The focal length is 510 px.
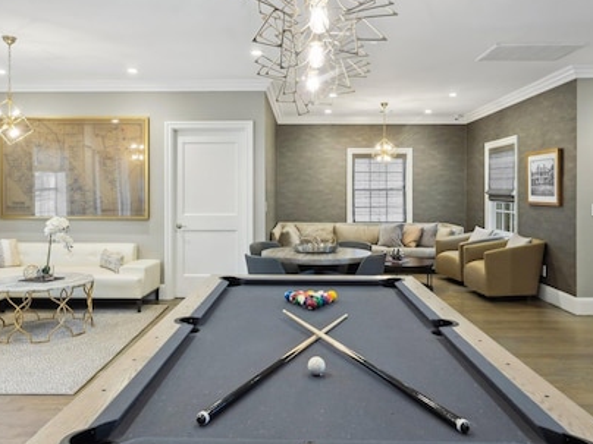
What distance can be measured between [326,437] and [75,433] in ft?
1.80

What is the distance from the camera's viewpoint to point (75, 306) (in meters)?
5.57

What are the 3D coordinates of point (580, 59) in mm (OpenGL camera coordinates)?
(2820, 1626, -5262)

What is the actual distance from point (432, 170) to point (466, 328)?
7.51 meters

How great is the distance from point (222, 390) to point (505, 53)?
4.64m

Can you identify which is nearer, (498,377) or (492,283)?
(498,377)

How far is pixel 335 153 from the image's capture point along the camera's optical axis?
9.08 metres

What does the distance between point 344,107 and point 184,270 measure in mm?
3677

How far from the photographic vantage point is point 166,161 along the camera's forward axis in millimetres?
5978

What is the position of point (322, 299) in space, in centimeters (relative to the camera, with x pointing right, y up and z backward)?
(12, -38, -251)

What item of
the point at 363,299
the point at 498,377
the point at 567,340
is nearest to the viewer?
the point at 498,377

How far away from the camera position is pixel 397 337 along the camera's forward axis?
1.99 m

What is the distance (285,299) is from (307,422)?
1440mm

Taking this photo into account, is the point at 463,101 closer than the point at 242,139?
No

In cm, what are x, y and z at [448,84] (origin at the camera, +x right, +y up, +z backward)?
(185, 169, -634)

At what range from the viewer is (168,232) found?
6014 mm

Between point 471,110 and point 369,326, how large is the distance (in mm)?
7077

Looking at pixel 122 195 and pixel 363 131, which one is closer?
pixel 122 195

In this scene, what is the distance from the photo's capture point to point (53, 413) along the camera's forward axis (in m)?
2.87

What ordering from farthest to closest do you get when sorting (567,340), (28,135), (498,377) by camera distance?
(28,135) > (567,340) > (498,377)

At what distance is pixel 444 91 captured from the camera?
22.2 ft

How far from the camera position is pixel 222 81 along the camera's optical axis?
19.3 feet

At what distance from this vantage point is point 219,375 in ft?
4.99
